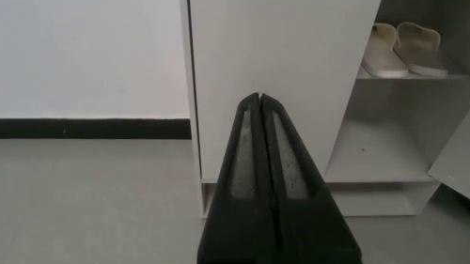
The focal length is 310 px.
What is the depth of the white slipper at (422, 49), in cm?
61.3
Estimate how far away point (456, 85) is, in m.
0.613
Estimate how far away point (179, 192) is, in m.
0.800
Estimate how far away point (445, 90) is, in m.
0.647
